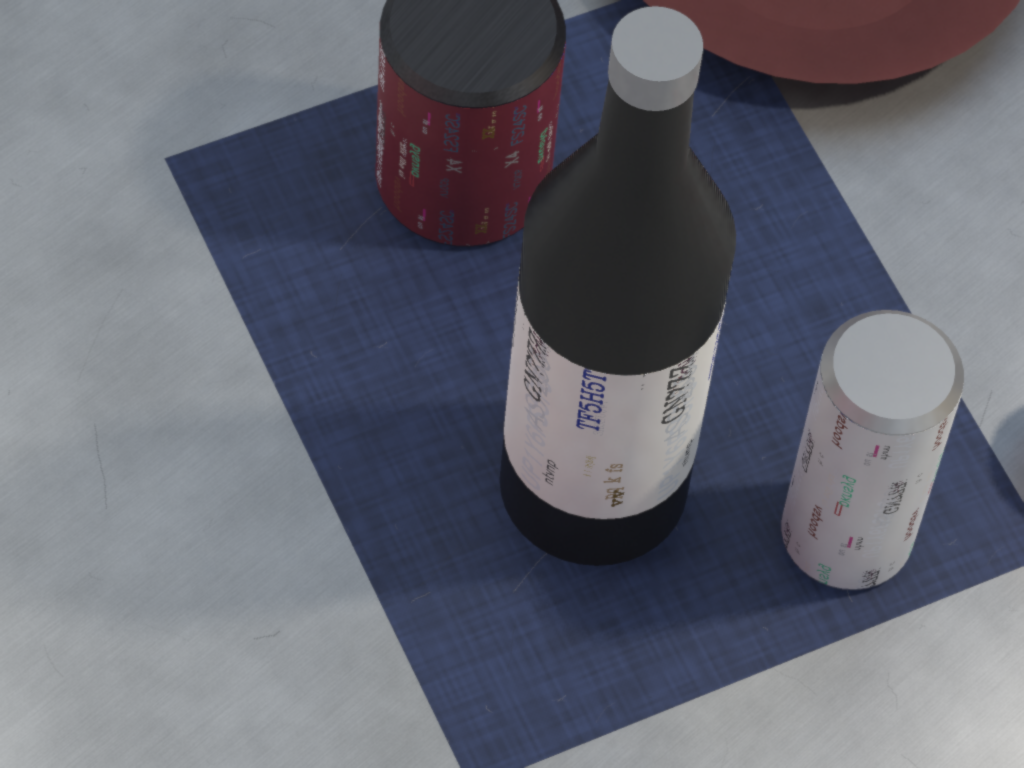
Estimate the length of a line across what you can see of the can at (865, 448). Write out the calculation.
Physical size ≈ 5.2 cm
Endpoints: (803, 433), (938, 466)
Apparent size = √((938 - 803)² + (466 - 433)²) = 139 px
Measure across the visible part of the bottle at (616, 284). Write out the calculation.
Physical size ≈ 7.4 cm
Endpoints: (519, 275), (725, 296)
Apparent size = √((725 - 519)² + (296 - 275)²) = 207 px
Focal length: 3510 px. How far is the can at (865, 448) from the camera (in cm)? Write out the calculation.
Distance from the camera = focal length × physical size / apparent size = 3510 × 5.2 / 139 = 131.3 cm
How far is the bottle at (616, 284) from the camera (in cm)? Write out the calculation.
Distance from the camera = focal length × physical size / apparent size = 3510 × 7.4 / 207 = 125.5 cm
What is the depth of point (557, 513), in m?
1.360
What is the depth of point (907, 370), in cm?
128.6
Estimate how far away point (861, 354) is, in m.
1.288
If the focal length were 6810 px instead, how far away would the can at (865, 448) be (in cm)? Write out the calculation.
Distance from the camera = focal length × physical size / apparent size = 6810 × 5.2 / 139 = 254.8 cm
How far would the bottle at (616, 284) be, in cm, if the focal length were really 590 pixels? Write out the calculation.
Distance from the camera = focal length × physical size / apparent size = 590 × 7.4 / 207 = 21.1 cm
